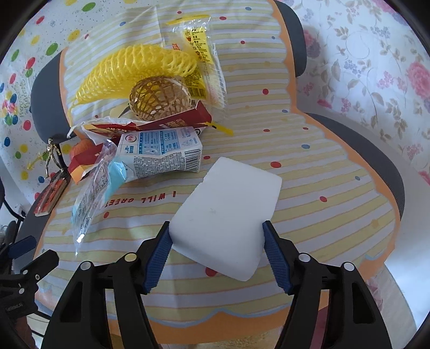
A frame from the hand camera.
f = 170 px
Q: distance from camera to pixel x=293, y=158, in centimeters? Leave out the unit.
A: 22.0
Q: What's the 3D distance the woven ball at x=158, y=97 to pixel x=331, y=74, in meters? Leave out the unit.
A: 0.609
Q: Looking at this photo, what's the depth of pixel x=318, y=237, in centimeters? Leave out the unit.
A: 13.0
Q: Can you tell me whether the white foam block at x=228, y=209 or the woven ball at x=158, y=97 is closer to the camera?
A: white foam block
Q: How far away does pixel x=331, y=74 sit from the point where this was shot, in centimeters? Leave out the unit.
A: 40.0
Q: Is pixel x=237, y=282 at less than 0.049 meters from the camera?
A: No.
